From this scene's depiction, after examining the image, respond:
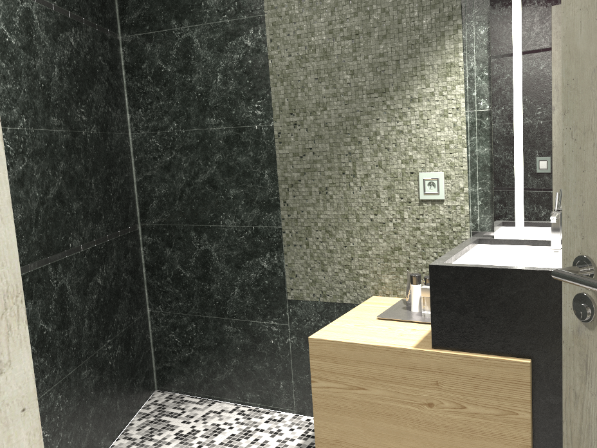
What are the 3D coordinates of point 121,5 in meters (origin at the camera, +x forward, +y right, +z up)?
(3.46, -1.01, 1.27)

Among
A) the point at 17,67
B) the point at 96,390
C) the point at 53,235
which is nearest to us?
the point at 17,67

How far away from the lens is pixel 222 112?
3.20m

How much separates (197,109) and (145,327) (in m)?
1.40

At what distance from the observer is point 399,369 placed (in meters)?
2.13

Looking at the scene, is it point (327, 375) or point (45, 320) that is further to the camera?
point (45, 320)

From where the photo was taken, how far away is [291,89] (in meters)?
2.94

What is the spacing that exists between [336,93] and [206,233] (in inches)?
45.8

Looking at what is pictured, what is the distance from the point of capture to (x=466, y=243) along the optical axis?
2.38m

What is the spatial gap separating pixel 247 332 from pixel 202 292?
1.24 ft

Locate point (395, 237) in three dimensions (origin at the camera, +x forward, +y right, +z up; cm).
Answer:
(275, 48, -7)

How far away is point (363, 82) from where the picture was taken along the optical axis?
2.72 metres

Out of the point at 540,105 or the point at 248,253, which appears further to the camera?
the point at 248,253

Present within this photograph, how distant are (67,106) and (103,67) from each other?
504mm

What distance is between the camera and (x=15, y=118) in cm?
244

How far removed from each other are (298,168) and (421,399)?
1.39 metres

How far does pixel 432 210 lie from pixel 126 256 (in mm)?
1832

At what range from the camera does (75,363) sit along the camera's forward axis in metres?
2.82

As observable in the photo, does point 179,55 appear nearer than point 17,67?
No

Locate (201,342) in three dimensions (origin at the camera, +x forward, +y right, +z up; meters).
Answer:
(3.54, -0.58, -0.72)

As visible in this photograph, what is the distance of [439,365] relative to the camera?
204 cm

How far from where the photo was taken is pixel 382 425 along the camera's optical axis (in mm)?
2206

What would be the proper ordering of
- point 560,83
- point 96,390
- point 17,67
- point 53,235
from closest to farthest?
point 560,83 → point 17,67 → point 53,235 → point 96,390
